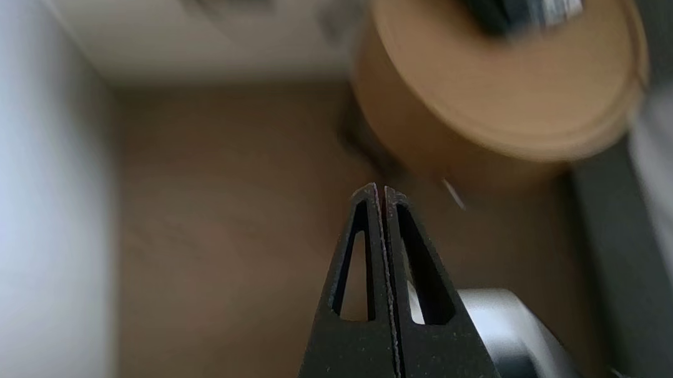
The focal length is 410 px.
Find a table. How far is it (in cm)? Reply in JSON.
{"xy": [508, 100], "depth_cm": 52.9}
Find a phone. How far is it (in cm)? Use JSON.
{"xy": [517, 4], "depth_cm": 50.4}
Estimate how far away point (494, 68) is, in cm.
54.0
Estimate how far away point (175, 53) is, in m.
0.970
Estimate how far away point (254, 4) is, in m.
0.849
